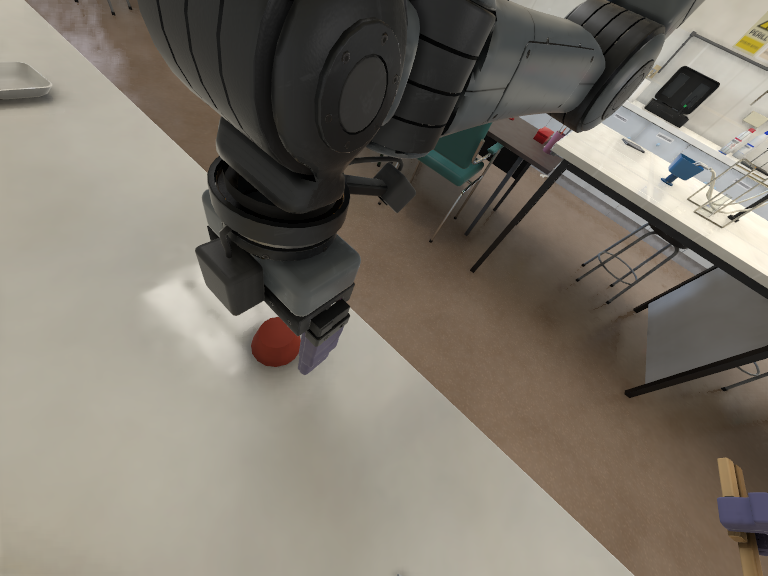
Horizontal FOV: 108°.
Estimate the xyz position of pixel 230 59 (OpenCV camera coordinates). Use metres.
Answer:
(-0.041, -0.061, 0.074)

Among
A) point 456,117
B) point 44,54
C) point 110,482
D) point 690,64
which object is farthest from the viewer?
point 690,64

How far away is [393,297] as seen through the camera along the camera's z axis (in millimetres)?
1658

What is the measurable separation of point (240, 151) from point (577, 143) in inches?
71.53

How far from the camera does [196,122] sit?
2.070m

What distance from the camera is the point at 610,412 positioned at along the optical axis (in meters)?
1.647

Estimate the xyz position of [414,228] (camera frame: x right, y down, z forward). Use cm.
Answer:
(23.3, -45.4, 212.0)

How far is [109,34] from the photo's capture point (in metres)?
2.425

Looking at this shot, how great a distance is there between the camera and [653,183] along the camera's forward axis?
4.670 feet

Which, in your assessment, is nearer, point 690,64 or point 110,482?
point 110,482

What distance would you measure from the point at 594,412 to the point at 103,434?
6.872 feet

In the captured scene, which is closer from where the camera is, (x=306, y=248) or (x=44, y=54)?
(x=306, y=248)

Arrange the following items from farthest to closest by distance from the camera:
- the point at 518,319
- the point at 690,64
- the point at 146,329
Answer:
the point at 690,64
the point at 518,319
the point at 146,329

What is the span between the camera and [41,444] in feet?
0.655

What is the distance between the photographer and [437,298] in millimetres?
1763

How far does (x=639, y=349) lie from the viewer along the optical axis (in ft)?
6.850

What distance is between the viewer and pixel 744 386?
2221mm

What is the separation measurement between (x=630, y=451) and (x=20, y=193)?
236.3 centimetres

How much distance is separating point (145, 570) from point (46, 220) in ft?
1.140

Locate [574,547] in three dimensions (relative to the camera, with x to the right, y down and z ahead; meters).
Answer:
(0.182, 0.249, 0.266)

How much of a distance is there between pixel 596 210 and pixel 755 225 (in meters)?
2.095

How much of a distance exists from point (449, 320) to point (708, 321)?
153.7cm

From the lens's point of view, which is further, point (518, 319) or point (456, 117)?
point (518, 319)
